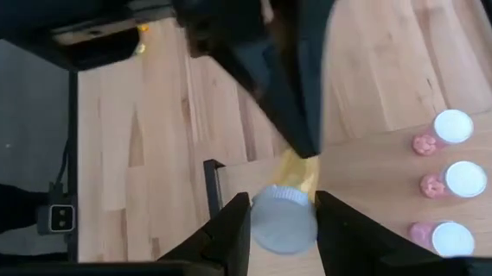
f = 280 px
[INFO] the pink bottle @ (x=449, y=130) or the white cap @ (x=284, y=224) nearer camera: the white cap
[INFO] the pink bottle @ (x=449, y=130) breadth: 0.9 inches
